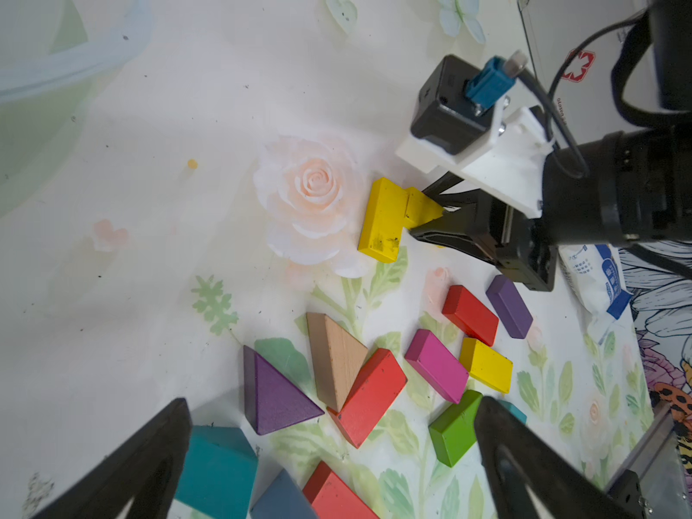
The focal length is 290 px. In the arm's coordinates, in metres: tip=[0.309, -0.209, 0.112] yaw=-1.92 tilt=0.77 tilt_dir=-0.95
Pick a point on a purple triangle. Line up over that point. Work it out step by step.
Purple triangle: at (277, 404)
Going straight down, the gripper lands at: (270, 366)
Gap right in the picture ≈ 0.005 m
Gap up in the picture ≈ -0.019 m
Picture right, in the arm's axes = (cos(yaw), sin(yaw)) = (cos(-1.92), sin(-1.92)) = (-0.342, -0.940)
Picture up, in the arm's axes = (-sin(yaw), cos(yaw)) = (0.940, -0.342)
Move = gap right × picture right + gap up × picture up = 0.005 × (-0.342, -0.940) + (-0.019) × (0.940, -0.342) = (-0.020, 0.002) m
New position = tip + move = (0.309, -0.209) + (-0.020, 0.002) = (0.289, -0.207) m
Length of the move = √((-0.020)² + 0.002²) = 0.02010 m
Lined up already (within 0.02 m)? 0.02010 ≥ 0.02, so no
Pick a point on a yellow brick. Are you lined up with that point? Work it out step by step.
Yellow brick: at (488, 366)
Going straight down, the gripper lands at: (270, 366)
Gap right in the picture ≈ 0.217 m
Gap up in the picture ≈ -0.028 m
Picture right, in the arm's axes = (cos(yaw), sin(yaw)) = (cos(-1.92), sin(-1.92)) = (-0.342, -0.940)
Picture up, in the arm's axes = (-sin(yaw), cos(yaw)) = (0.940, -0.342)
Move = gap right × picture right + gap up × picture up = 0.217 × (-0.342, -0.940) + (-0.028) × (0.940, -0.342) = (-0.101, -0.194) m
New position = tip + move = (0.309, -0.209) + (-0.101, -0.194) = (0.208, -0.403) m
Length of the move = √((-0.101)² + (-0.194)²) = 0.219 m
Lined up (within 0.02 m)? 0.219 ≥ 0.02, so no
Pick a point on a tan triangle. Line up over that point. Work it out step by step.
Tan triangle: at (338, 352)
Going straight down, the gripper lands at: (270, 366)
Gap right in the picture ≈ 0.045 m
Gap up in the picture ≈ 0.002 m
Picture right, in the arm's axes = (cos(yaw), sin(yaw)) = (cos(-1.92), sin(-1.92)) = (-0.342, -0.940)
Picture up, in the arm's axes = (-sin(yaw), cos(yaw)) = (0.940, -0.342)
Move = gap right × picture right + gap up × picture up = 0.045 × (-0.342, -0.940) + 0.002 × (0.940, -0.342) = (-0.014, -0.043) m
New position = tip + move = (0.309, -0.209) + (-0.014, -0.043) = (0.295, -0.252) m
Length of the move = √((-0.014)² + (-0.043)²) = 0.045 m
Lined up already (within 0.02 m)? 0.045 ≥ 0.02, so no
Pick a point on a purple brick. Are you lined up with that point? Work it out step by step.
Purple brick: at (502, 293)
Going straight down, the gripper lands at: (270, 366)
Gap right in the picture ≈ 0.251 m
Gap up in the picture ≈ 0.037 m
Picture right, in the arm's axes = (cos(yaw), sin(yaw)) = (cos(-1.92), sin(-1.92)) = (-0.342, -0.940)
Picture up, in the arm's axes = (-sin(yaw), cos(yaw)) = (0.940, -0.342)
Move = gap right × picture right + gap up × picture up = 0.251 × (-0.342, -0.940) + 0.037 × (0.940, -0.342) = (-0.051, -0.249) m
New position = tip + move = (0.309, -0.209) + (-0.051, -0.249) = (0.258, -0.458) m
Length of the move = √((-0.051)² + (-0.249)²) = 0.254 m
Lined up (within 0.02 m)? 0.254 ≥ 0.02, so no
